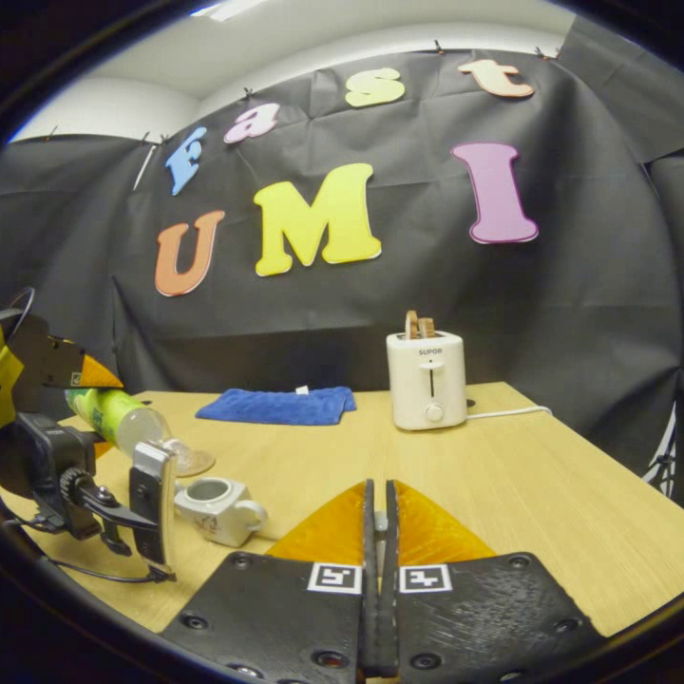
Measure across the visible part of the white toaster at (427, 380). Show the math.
Actual size ≈ 12.4 cm
Opposite edges: (390, 383), (465, 378)
Apparent size = √((465 − 390)² + (383 − 378)²) = 75 px
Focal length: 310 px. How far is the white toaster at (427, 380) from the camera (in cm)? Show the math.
Depth = focal length × actual size / apparent size = 310 × 12.4 / 75 = 51.3 cm
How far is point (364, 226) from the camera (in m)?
0.704
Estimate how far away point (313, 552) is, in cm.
8.3
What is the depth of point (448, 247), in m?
0.655
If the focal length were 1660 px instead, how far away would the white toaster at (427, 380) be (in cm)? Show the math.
Depth = focal length × actual size / apparent size = 1660 × 12.4 / 75 = 274.5 cm
